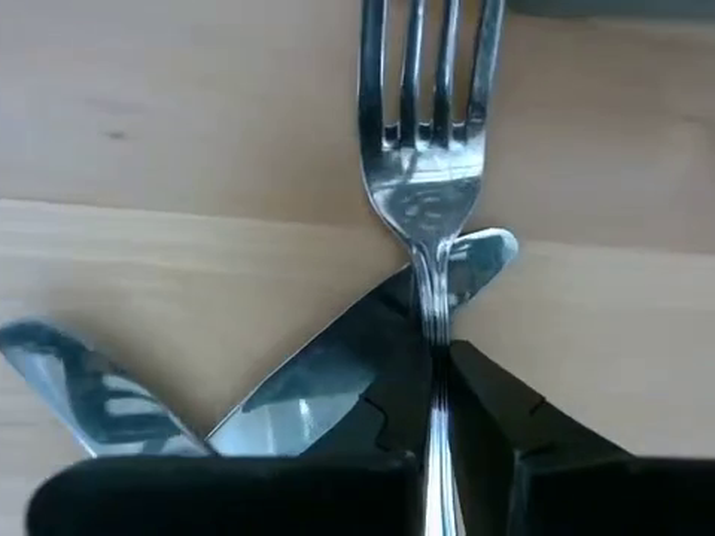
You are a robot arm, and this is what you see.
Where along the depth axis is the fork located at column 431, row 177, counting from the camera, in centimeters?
approx. 9.8 centimeters
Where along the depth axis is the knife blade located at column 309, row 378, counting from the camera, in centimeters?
approx. 10.3 centimeters
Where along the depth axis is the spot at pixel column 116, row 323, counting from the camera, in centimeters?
approx. 10.2 centimeters
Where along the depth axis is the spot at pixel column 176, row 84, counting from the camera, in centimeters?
approx. 9.4 centimeters
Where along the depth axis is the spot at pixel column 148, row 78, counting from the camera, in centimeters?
approx. 9.4 centimeters
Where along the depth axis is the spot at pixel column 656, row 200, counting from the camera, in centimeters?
approx. 10.5 centimeters
